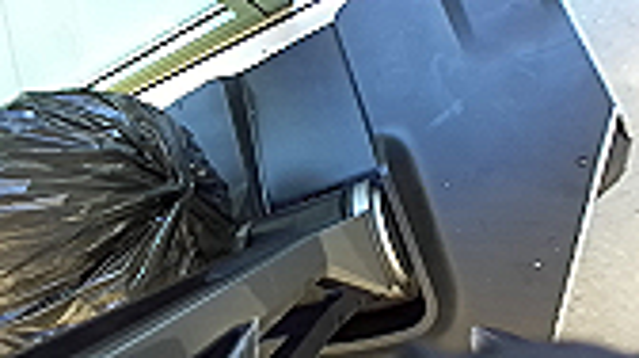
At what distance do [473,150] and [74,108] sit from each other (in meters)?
0.37

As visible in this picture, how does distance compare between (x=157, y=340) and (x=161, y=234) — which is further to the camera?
(x=161, y=234)

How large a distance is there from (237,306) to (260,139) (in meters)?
0.39

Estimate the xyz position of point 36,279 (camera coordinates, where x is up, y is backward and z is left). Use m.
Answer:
(-0.071, -0.240, 0.197)

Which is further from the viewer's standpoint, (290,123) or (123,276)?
(290,123)

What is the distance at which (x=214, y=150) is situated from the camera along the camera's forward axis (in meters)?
0.55

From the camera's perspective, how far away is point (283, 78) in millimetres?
525

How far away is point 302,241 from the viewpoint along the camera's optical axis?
0.25m

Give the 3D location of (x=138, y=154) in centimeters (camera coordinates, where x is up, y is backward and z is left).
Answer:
(2.0, -27.5, 14.4)

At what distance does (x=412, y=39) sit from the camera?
0.41 m

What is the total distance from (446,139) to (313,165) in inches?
7.30

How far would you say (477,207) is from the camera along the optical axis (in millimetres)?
356

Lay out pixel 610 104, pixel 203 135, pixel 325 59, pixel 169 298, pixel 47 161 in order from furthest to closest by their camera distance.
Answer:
pixel 203 135 → pixel 325 59 → pixel 610 104 → pixel 47 161 → pixel 169 298

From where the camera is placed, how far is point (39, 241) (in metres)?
0.24

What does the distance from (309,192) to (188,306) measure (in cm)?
33.8

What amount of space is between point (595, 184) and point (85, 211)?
1.405 feet

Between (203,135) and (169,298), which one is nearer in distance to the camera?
(169,298)

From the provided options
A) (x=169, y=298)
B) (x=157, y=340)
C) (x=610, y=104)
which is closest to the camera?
(x=157, y=340)

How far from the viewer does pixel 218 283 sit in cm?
18.0

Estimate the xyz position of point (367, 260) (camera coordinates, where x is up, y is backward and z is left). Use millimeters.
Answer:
(-72, -304, -43)

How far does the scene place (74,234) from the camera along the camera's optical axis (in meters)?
0.25

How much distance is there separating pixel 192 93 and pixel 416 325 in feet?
1.58

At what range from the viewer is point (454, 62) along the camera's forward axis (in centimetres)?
38.3
